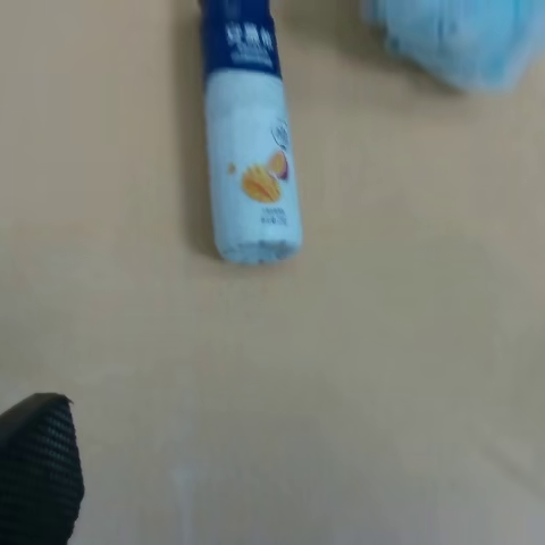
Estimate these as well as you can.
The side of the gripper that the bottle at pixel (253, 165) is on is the left.
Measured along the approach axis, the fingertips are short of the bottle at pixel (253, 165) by 0.27 meters.
